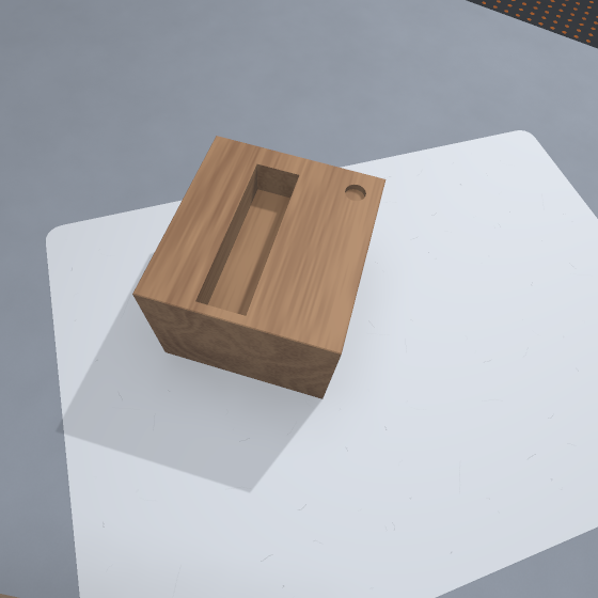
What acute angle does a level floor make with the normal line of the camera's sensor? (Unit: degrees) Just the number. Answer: 62
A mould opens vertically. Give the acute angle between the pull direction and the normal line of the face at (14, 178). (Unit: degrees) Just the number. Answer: 0
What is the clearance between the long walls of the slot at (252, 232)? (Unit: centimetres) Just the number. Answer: 2.5
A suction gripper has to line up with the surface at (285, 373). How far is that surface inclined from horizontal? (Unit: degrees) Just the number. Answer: 90
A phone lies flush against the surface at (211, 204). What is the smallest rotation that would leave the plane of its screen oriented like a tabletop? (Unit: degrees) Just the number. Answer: 0
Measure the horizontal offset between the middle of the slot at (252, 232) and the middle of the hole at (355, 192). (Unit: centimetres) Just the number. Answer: 6.3
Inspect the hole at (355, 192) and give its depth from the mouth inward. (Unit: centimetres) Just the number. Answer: 0.4
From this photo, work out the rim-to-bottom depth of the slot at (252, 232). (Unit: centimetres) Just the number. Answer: 2.1
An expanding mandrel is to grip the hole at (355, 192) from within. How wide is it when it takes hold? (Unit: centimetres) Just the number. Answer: 1.2
